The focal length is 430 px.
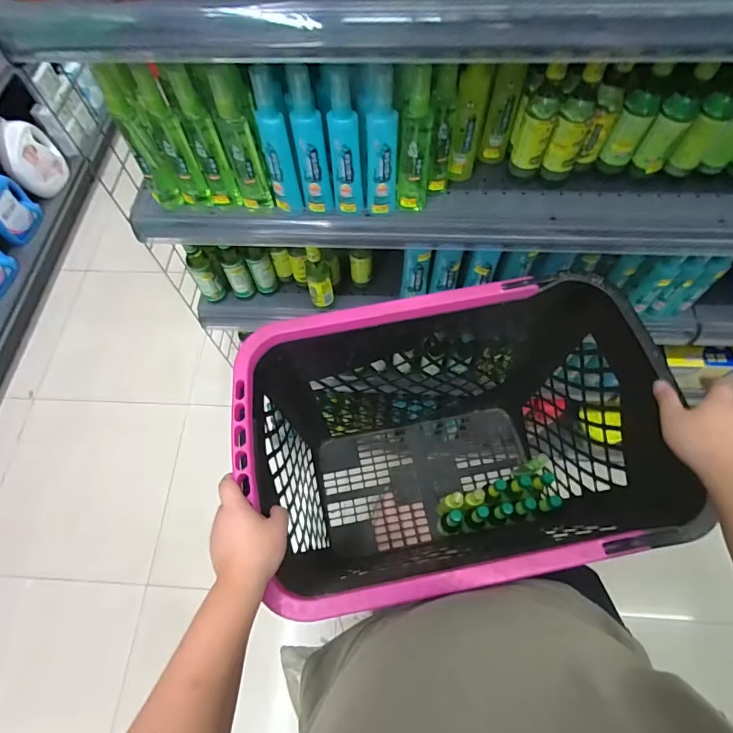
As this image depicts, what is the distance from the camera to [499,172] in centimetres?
59.5

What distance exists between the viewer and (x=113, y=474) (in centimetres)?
173.2

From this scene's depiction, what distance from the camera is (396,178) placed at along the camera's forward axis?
53.0cm

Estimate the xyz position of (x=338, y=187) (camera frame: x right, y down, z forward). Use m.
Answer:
(-0.036, -0.225, 0.542)

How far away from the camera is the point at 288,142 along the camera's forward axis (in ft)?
1.62

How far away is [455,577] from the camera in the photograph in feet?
1.57

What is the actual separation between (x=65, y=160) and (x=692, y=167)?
7.272 feet

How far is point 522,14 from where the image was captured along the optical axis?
0.40 meters

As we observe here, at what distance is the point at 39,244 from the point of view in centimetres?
176.7

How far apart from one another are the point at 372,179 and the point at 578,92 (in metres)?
0.24

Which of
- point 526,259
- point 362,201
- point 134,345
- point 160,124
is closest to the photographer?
point 160,124

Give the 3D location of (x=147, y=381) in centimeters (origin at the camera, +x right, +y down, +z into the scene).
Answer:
(-101.3, 7.2, 198.1)

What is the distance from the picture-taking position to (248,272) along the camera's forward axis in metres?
0.76

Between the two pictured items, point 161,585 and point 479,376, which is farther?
point 161,585

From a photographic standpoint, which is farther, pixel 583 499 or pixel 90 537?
pixel 90 537

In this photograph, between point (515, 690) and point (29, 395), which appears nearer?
point (515, 690)

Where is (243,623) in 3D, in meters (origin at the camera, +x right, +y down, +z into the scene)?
(-0.117, 0.244, 0.406)

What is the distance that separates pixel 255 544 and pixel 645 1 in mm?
605

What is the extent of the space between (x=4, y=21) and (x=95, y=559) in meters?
1.77

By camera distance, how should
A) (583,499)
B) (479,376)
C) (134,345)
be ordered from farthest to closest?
(134,345)
(479,376)
(583,499)

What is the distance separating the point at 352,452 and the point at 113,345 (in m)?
1.45

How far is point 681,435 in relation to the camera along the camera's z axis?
0.47 metres

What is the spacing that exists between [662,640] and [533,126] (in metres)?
1.32
